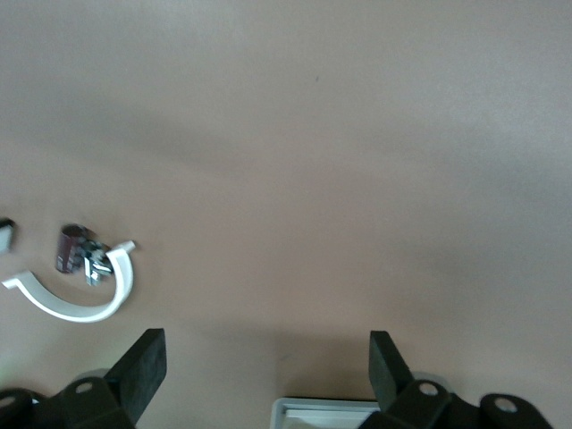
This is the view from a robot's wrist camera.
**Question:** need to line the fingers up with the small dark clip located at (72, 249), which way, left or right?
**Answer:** left

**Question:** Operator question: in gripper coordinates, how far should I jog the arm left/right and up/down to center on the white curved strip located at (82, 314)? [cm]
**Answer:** left by 28.4; down by 10.3

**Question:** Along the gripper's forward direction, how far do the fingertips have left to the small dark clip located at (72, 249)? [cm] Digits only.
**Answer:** 27.4

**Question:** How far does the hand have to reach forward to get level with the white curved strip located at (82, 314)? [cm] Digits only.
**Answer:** 31.8

